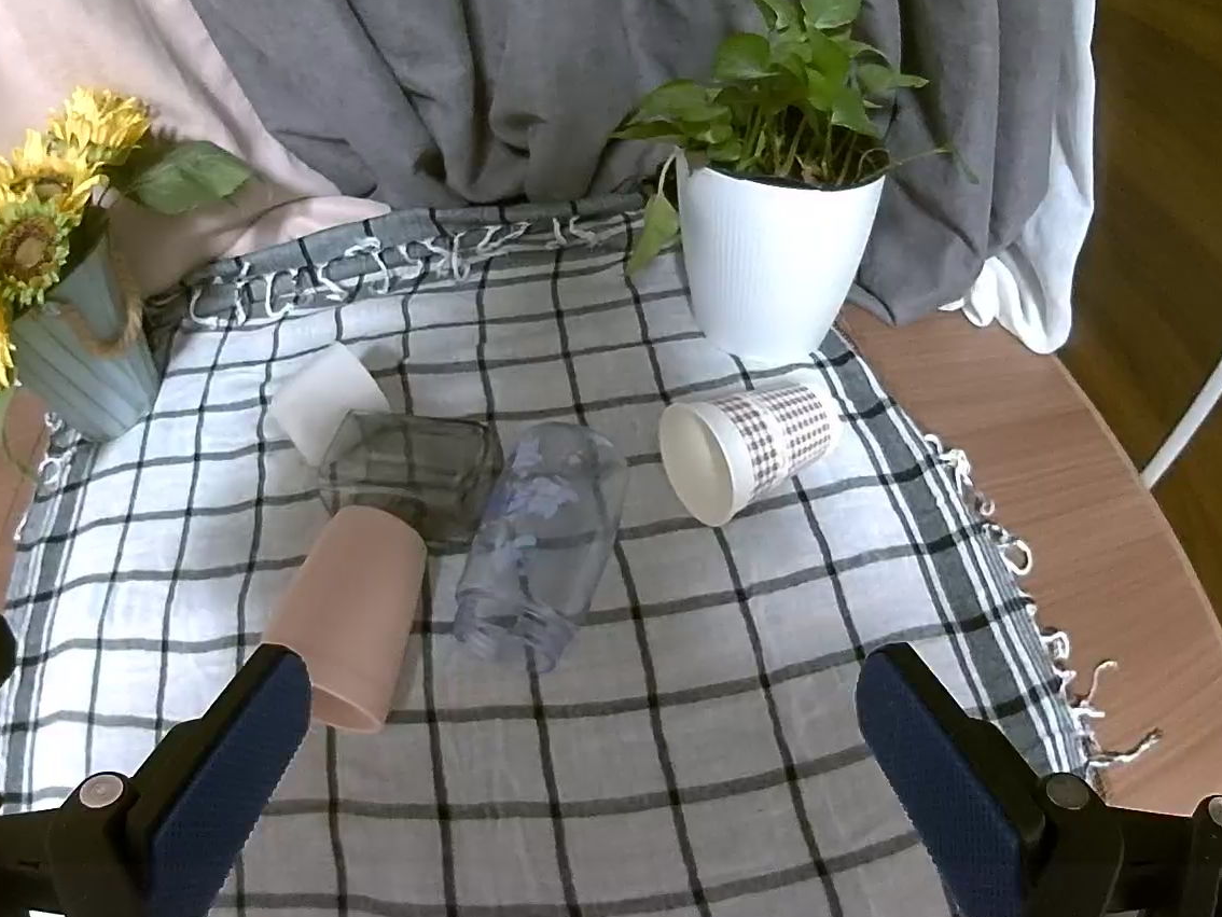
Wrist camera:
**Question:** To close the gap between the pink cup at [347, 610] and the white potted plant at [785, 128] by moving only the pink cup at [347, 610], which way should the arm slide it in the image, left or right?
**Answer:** right

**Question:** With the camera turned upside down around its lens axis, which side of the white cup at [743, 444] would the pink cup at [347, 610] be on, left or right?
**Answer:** right

